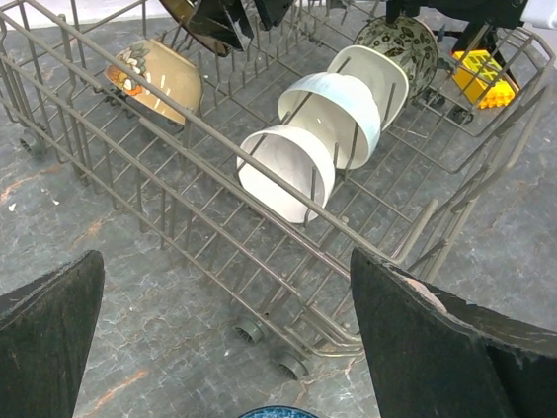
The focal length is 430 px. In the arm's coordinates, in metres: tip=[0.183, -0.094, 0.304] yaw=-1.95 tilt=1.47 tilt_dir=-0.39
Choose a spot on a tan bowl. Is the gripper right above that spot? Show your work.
Tan bowl: at (146, 56)
Going straight down, the gripper lands at: (190, 401)
Offset right in the image: about -0.066 m
Offset up in the image: about 0.311 m
Image right, in the arm's axes = (cos(yaw), sin(yaw)) = (cos(-1.95), sin(-1.95)) = (-0.370, -0.929)
Image up, in the arm's axes = (-sin(yaw), cos(yaw)) = (0.929, -0.370)
Move = offset right * image right + offset up * image up = -0.066 * (-0.370, -0.929) + 0.311 * (0.929, -0.370) = (0.313, -0.054) m
Goal = tip + move = (0.183, -0.094) + (0.313, -0.054) = (0.496, -0.148) m
Length of the move = sqrt(0.313^2 + (-0.054)^2) = 0.318 m
Lined up (within 0.02 m)? 0.318 >= 0.02, so no
